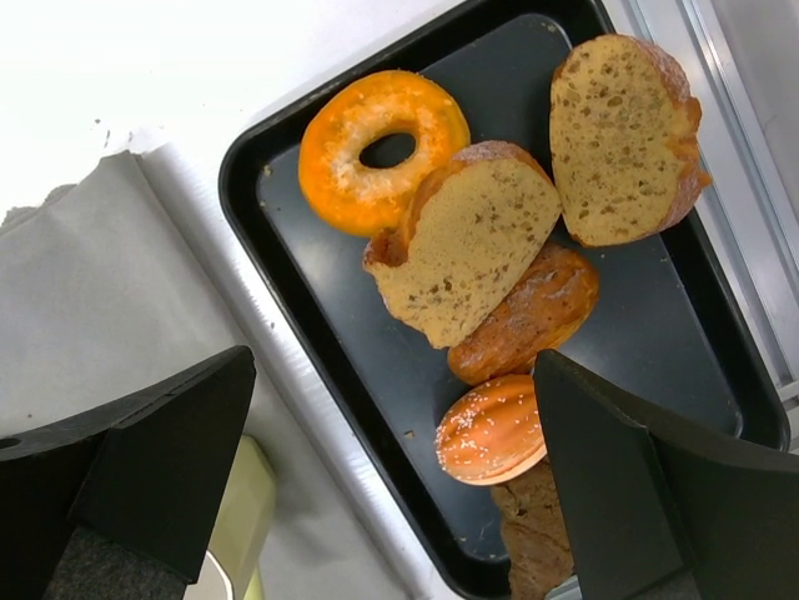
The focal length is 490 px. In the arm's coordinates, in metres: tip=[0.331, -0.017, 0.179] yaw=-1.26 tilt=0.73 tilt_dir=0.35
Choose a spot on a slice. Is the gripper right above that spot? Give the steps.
Slice: at (626, 115)
Spot straight below the gripper: (409, 301)
Error right in the image: about 0.112 m
Error up in the image: about 0.098 m
Image right, in the arm's axes = (cos(yaw), sin(yaw)) = (cos(-1.26), sin(-1.26)) = (0.306, -0.952)
Image up, in the arm's axes = (-sin(yaw), cos(yaw)) = (0.952, 0.306)
Move = error right * image right + error up * image up = 0.112 * (0.306, -0.952) + 0.098 * (0.952, 0.306) = (0.128, -0.077) m
Goal = tip + move = (0.331, -0.017) + (0.128, -0.077) = (0.459, -0.094) m
Distance to move = sqrt(0.128^2 + (-0.077)^2) = 0.149 m
Lined up (within 0.02 m)? 0.149 >= 0.02, so no
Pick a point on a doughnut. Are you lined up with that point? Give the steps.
Doughnut: at (358, 199)
Spot straight below the gripper: (409, 301)
Error right in the image: about -0.028 m
Error up in the image: about 0.055 m
Image right, in the arm's axes = (cos(yaw), sin(yaw)) = (cos(-1.26), sin(-1.26)) = (0.306, -0.952)
Image up, in the arm's axes = (-sin(yaw), cos(yaw)) = (0.952, 0.306)
Move = error right * image right + error up * image up = -0.028 * (0.306, -0.952) + 0.055 * (0.952, 0.306) = (0.044, 0.043) m
Goal = tip + move = (0.331, -0.017) + (0.044, 0.043) = (0.375, 0.026) m
Distance to move = sqrt(0.044^2 + 0.043^2) = 0.062 m
Lined up (within 0.02 m)? 0.062 >= 0.02, so no
